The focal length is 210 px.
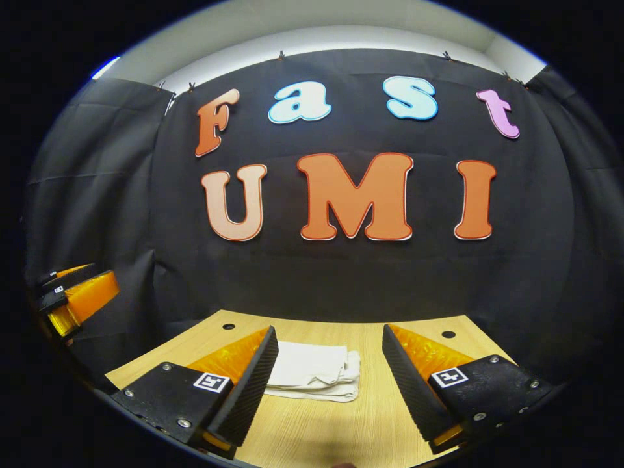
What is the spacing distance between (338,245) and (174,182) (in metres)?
0.736

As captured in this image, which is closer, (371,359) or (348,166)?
(371,359)

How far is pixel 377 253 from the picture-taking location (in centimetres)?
62.7

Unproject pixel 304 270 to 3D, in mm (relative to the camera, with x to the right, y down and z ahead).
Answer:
(-26, 141, 694)

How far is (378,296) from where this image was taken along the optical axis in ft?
2.167

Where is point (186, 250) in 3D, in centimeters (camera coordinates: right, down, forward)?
(-53.0, 7.5, 76.0)

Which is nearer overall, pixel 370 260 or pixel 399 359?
pixel 399 359

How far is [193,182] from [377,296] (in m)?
0.846

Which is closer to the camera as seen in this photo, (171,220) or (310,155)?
(310,155)

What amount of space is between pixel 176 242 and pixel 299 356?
71.0 centimetres

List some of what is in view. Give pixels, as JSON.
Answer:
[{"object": "wooden table", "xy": [362, 422]}]

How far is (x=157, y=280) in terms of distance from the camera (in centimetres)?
75.0

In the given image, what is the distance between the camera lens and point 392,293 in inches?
25.49

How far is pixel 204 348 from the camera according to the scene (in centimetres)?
51.5

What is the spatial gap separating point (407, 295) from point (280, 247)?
480 mm

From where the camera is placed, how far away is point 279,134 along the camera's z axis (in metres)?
0.606

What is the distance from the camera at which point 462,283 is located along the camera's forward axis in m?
0.583

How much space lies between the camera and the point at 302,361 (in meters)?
0.432
